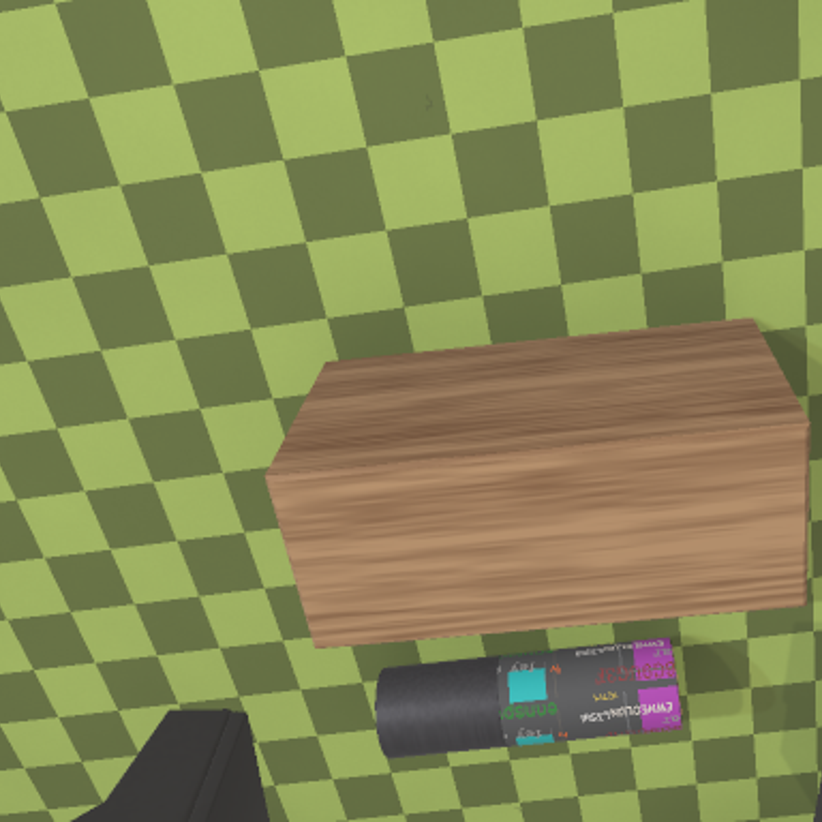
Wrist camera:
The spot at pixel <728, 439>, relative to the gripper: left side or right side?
right
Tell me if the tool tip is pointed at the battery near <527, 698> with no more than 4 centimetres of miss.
no
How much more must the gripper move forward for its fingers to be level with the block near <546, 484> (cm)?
5.7 centimetres
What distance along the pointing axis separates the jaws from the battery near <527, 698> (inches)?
3.4 inches
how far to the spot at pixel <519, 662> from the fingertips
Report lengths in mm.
117 millimetres
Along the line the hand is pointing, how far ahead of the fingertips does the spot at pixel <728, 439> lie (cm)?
5.6 centimetres
